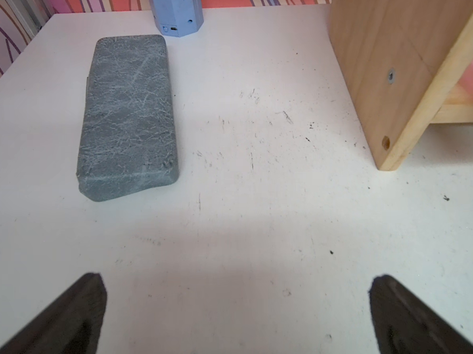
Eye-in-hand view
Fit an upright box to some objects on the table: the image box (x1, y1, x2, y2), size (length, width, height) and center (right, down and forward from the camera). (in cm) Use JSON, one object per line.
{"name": "gray rectangular block", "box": [77, 35, 179, 202], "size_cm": [15.4, 6.4, 3.7], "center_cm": [-8.7, -5.8, 22.7]}

